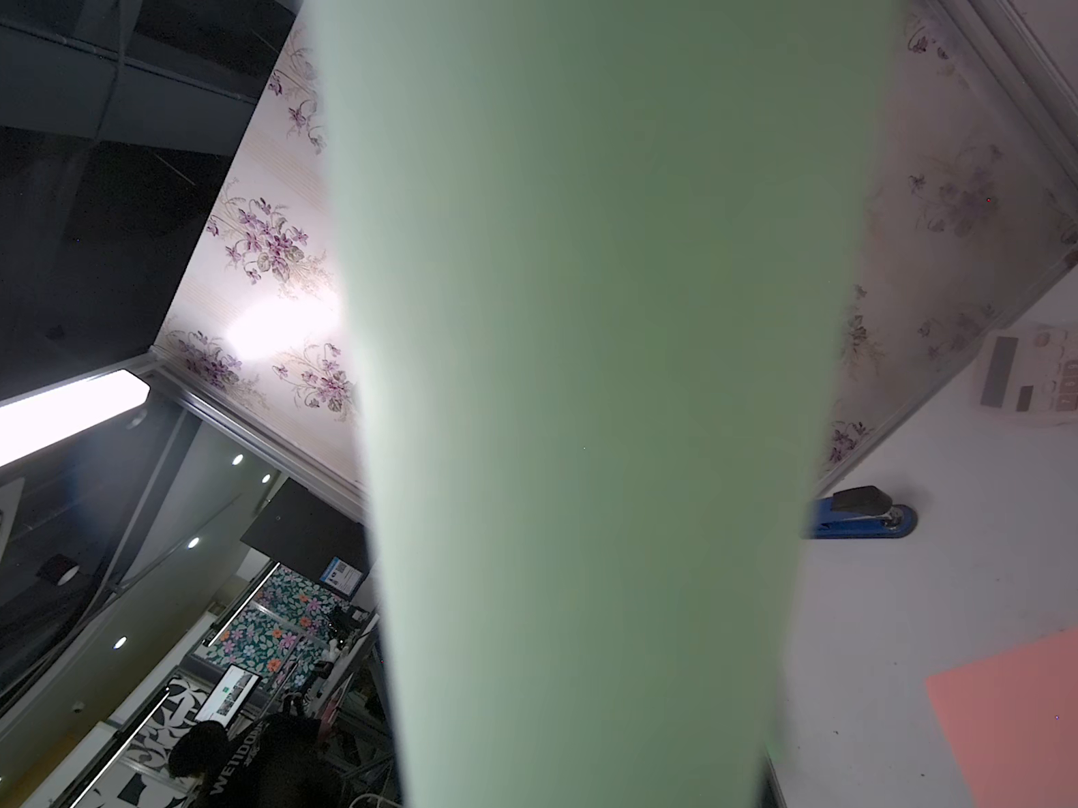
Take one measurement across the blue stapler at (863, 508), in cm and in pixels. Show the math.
Real size: about 6.6 cm
Edges: (863, 487), (863, 538)
Apparent size = 538 - 487 = 51 px
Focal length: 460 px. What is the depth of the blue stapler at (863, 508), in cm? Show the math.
Distance = focal length * real size / apparent size = 460 * 6.6 / 51 = 59.5 cm
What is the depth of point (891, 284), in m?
0.669
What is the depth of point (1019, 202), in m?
0.623
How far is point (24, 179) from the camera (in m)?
2.038
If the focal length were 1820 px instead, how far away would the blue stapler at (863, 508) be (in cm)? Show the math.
Distance = focal length * real size / apparent size = 1820 * 6.6 / 51 = 235.5 cm
